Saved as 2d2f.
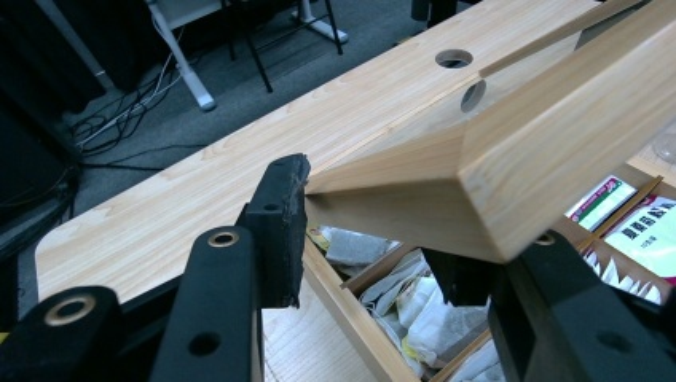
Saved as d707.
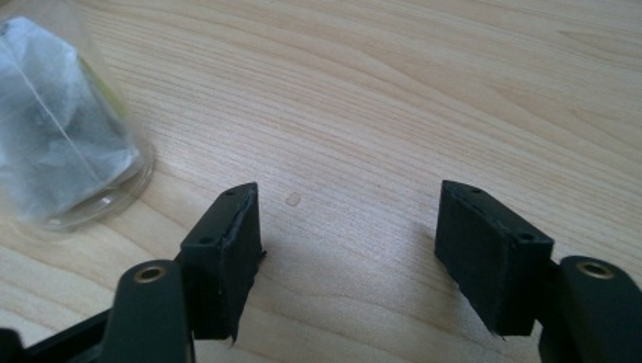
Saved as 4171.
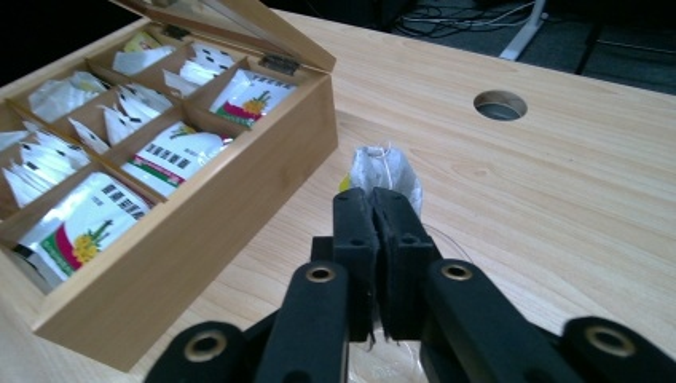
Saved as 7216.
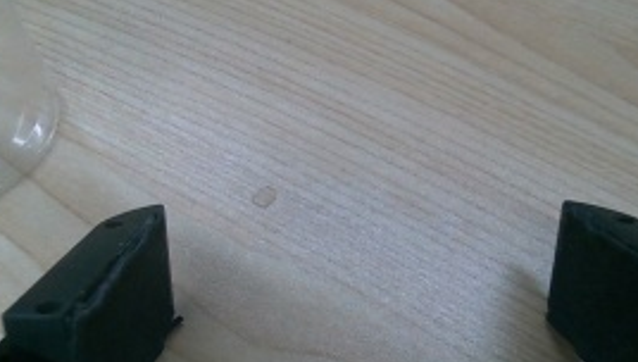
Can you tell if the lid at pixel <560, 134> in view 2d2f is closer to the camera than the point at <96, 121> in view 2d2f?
yes

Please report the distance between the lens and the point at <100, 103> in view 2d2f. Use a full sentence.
The point at <100, 103> in view 2d2f is at a depth of 184.5 centimeters.

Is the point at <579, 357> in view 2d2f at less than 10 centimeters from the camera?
yes

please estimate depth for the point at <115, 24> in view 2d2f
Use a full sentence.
The depth of the point at <115, 24> in view 2d2f is 172.1 centimeters.

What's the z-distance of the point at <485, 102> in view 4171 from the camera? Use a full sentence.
The distance between the lens and the point at <485, 102> in view 4171 is 34.5 centimeters.

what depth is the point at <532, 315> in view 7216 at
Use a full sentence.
Seen from the camera, the point at <532, 315> in view 7216 lies at a depth of 10.2 centimeters.

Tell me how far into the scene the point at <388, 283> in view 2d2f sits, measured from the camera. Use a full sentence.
The depth of the point at <388, 283> in view 2d2f is 21.2 centimeters.

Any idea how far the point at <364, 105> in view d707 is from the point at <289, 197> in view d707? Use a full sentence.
The distance separating the point at <364, 105> in view d707 and the point at <289, 197> in view d707 is roughly 5.3 centimeters.

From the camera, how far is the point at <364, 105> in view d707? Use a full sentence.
The camera's distance to the point at <364, 105> in view d707 comes out to 14.0 centimeters.

